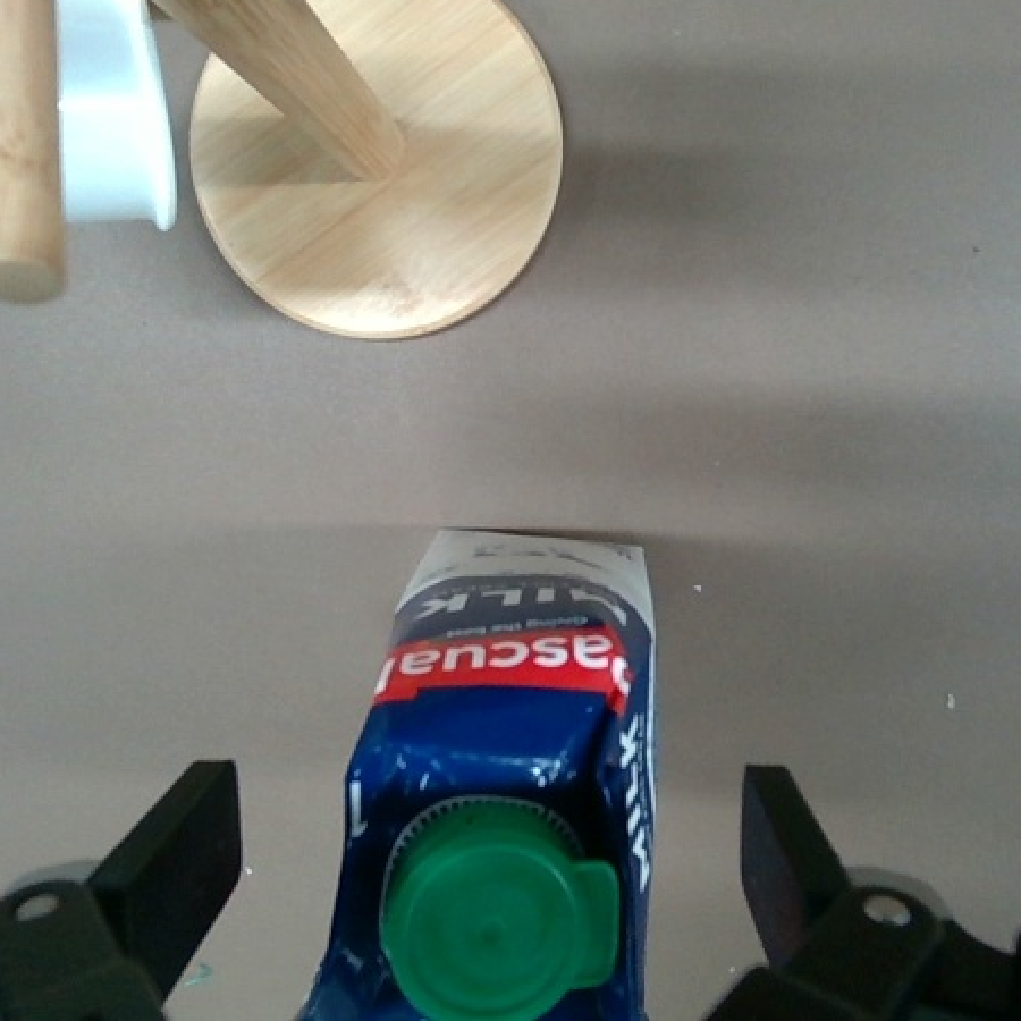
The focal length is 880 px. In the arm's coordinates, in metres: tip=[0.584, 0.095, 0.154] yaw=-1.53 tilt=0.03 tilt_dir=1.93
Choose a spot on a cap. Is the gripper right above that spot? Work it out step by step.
Cap: at (493, 926)
Where the gripper would land: (489, 818)
Offset right in the image ≈ 0.004 m
Offset up in the image ≈ 0.003 m
Image right, in the arm's axes = (cos(yaw), sin(yaw)) = (cos(-1.53), sin(-1.53)) = (0.041, -0.999)
Image up, in the arm's axes = (-sin(yaw), cos(yaw)) = (0.999, 0.041)
Move = offset right · image right + offset up · image up = 0.004 · (0.041, -0.999) + 0.003 · (0.999, 0.041) = (0.003, -0.004) m
New position = tip + move = (0.584, 0.095) + (0.003, -0.004) = (0.587, 0.091) m
Distance to move = √(0.003² + (-0.004)²) = 0.005 m
Lined up (within 0.02 m)? 0.005 < 0.02, so yes
